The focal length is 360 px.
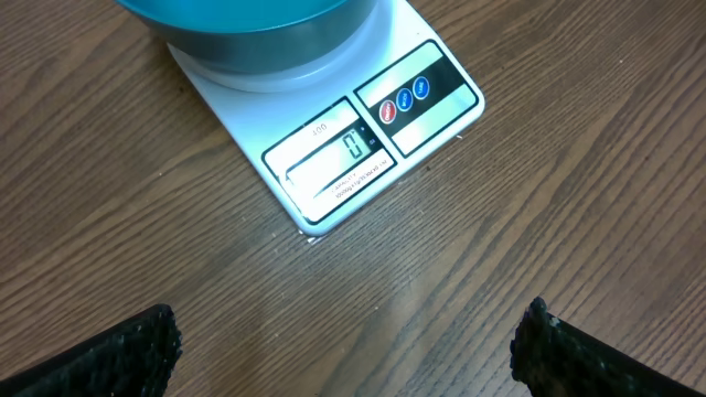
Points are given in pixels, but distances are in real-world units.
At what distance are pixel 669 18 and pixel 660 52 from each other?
0.032 meters

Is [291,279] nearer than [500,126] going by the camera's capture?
Yes

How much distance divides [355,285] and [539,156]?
0.156 m

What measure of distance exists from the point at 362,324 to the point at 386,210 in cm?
7.4

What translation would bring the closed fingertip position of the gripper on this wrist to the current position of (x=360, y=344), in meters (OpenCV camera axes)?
(0.004, 0.055, 0.124)

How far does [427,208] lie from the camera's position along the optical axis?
0.239 m

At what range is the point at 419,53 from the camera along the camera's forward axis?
9.46 inches

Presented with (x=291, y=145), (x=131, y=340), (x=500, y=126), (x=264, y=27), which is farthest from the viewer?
(x=500, y=126)

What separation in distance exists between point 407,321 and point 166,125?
0.682 feet

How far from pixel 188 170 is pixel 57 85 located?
115 millimetres

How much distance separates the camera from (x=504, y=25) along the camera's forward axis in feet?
0.892

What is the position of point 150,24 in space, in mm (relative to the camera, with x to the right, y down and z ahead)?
(-90, -77, 156)

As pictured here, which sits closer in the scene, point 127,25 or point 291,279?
point 291,279

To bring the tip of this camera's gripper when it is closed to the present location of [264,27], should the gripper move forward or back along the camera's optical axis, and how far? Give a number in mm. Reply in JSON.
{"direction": "forward", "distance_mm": 54}

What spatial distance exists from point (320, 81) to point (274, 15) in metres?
0.050

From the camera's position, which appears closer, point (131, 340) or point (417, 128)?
point (131, 340)

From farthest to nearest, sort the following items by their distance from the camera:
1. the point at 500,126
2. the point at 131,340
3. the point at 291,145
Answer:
1. the point at 500,126
2. the point at 291,145
3. the point at 131,340

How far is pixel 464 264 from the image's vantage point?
232 mm

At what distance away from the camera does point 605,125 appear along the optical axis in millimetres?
257

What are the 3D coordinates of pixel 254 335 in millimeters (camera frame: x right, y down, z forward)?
(-61, 83, 218)

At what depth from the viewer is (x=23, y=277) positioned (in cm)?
22.1

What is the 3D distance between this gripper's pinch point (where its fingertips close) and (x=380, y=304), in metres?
0.135

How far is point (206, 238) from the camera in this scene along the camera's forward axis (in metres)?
0.230

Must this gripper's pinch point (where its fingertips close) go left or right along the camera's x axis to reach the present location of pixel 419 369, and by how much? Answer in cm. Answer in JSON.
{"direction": "right", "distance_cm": 4.1}

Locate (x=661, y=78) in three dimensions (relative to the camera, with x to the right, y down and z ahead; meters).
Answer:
(0.231, -0.091, 0.267)

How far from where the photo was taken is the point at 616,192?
0.247 meters

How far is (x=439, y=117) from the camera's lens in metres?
0.237
